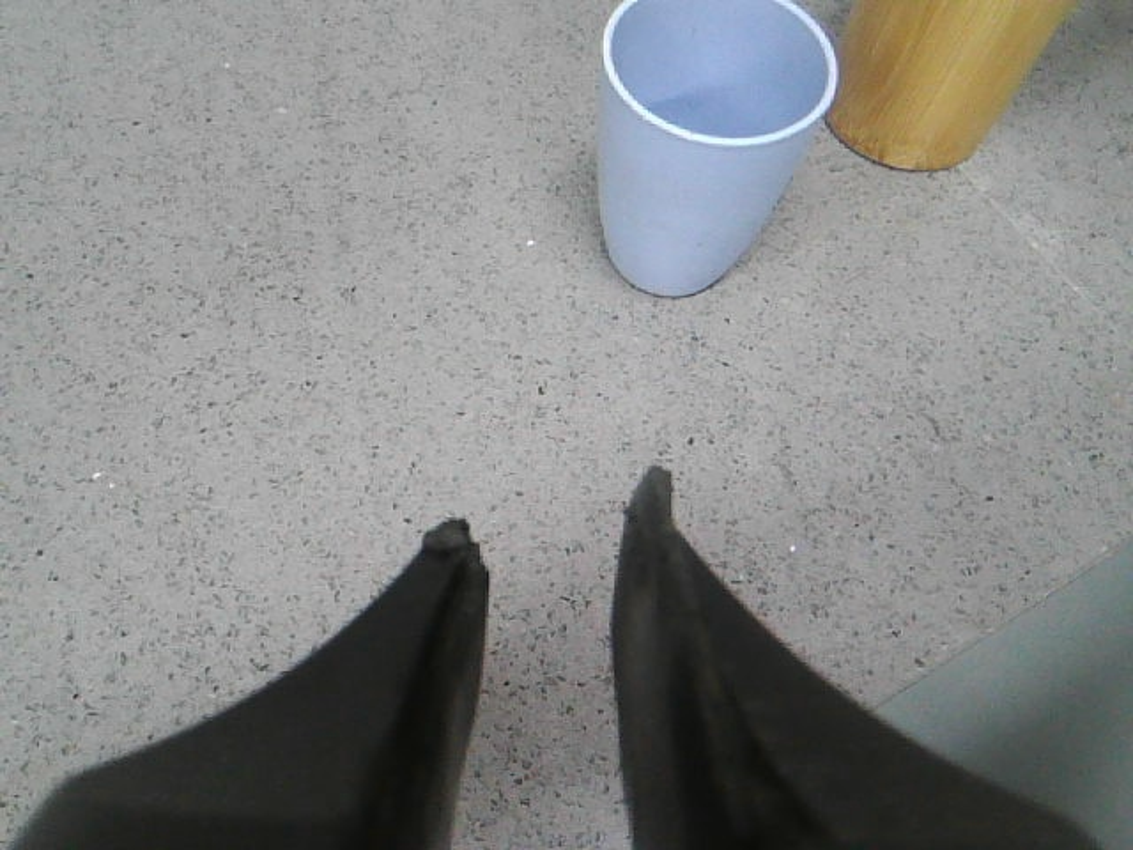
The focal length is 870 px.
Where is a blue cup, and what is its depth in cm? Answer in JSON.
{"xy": [717, 87], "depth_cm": 33.6}
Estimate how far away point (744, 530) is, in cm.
32.3
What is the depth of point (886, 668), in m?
0.302
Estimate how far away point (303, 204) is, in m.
0.383
